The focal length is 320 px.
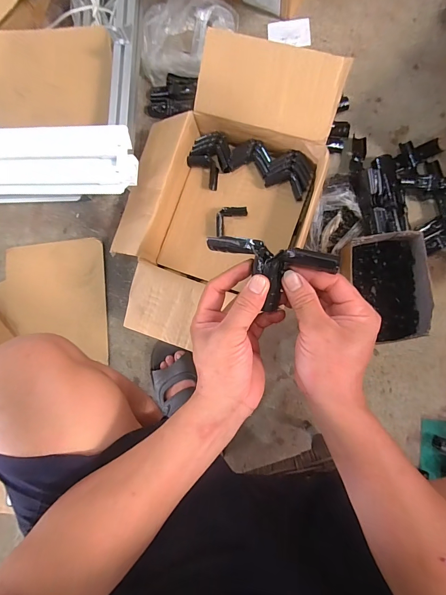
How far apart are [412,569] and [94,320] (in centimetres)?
68.9

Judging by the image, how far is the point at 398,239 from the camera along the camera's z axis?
62.3 centimetres

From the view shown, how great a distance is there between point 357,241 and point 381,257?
7.7 cm

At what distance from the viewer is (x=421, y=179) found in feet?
2.19

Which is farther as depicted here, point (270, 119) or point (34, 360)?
point (270, 119)

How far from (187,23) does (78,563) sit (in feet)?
3.38

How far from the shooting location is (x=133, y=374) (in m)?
0.74

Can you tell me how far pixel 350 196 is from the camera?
684 mm

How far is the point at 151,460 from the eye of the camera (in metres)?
0.30

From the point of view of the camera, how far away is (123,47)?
66.2 centimetres

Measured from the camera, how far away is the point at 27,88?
0.77 metres

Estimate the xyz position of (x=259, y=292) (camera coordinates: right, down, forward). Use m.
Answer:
(0.034, -0.004, 0.307)

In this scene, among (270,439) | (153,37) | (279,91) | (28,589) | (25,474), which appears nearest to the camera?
(28,589)

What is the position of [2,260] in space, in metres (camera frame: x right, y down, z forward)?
(-0.551, -0.091, 0.809)

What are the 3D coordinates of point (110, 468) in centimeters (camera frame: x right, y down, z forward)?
(-11.1, 16.8, 31.9)

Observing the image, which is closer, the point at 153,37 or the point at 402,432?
the point at 402,432

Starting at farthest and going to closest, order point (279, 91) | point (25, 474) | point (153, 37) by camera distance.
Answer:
point (153, 37) > point (279, 91) > point (25, 474)

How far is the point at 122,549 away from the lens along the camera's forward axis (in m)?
0.29

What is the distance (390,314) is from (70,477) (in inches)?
23.94

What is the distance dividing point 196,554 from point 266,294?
327 mm

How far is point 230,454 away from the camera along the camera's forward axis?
2.303 ft

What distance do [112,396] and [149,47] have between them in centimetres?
82.9

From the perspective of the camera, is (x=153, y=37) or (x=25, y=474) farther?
(x=153, y=37)
